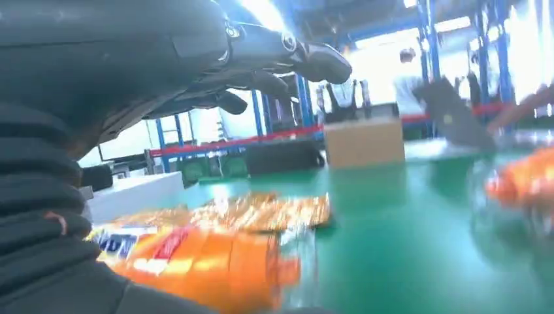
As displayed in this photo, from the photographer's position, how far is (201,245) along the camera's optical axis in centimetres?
18.8

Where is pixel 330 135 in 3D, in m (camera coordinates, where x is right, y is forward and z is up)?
(0.165, 0.839, 0.071)

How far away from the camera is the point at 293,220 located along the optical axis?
0.387 m

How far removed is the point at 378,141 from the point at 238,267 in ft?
2.359

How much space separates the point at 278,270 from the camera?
18.6 cm

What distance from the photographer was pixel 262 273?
17.6 cm

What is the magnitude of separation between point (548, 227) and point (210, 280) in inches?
11.34

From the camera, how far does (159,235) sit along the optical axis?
7.88 inches

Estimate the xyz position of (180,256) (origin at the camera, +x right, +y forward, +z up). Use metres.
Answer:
(-0.061, 0.181, -0.062)

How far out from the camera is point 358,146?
822 millimetres

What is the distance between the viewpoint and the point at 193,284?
17.1cm

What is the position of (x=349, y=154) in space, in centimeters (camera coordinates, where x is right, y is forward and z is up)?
(21.7, 82.9, 1.5)

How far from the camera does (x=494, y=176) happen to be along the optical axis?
0.331 metres

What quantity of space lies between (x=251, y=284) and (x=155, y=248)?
0.069 meters

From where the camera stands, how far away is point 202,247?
0.186m
